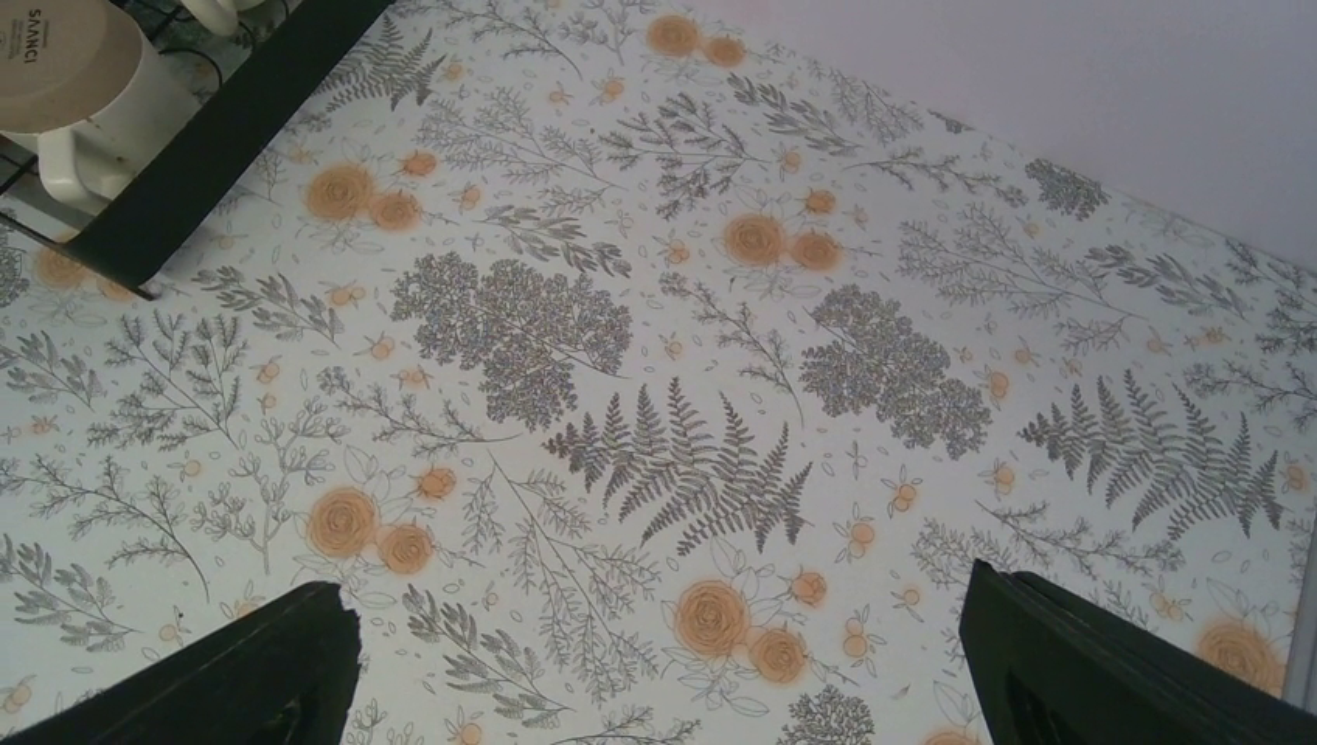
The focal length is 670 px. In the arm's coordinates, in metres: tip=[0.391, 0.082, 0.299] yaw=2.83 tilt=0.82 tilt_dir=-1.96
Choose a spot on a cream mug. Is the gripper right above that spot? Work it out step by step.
Cream mug: at (98, 107)
Going straight down, the gripper lands at: (642, 630)
Offset right in the image ~ -0.297 m
Offset up in the image ~ 0.260 m
Image right, in the arm's axes = (cos(yaw), sin(yaw)) = (cos(2.83), sin(2.83)) = (-0.952, 0.307)
Image up, in the arm's axes = (-sin(yaw), cos(yaw)) = (-0.307, -0.952)
Move = offset right * image right + offset up * image up = -0.297 * (-0.952, 0.307) + 0.260 * (-0.307, -0.952) = (0.203, -0.339) m
New position = tip + move = (0.391, 0.082) + (0.203, -0.339) = (0.594, -0.257) m
Length of the move = sqrt(0.203**2 + (-0.339)**2) = 0.395 m
Lined up (within 0.02 m)? 0.395 >= 0.02, so no
